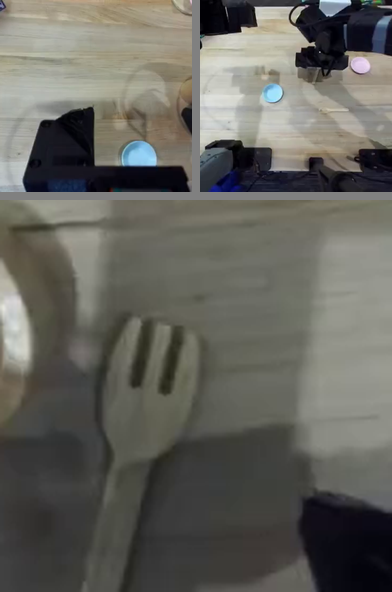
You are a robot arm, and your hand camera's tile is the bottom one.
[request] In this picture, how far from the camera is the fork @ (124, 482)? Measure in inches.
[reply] It's roughly 8.9 inches from the lens.
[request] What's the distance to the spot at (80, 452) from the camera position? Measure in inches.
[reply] It's about 8.9 inches away.
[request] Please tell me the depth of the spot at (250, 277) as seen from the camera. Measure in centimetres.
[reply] Estimated at 22.2 centimetres.
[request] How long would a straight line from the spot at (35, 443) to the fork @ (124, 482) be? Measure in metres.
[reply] Roughly 0.029 metres in a straight line.
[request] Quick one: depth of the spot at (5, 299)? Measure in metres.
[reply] Roughly 0.160 metres.
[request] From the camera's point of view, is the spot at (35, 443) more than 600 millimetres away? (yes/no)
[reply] no
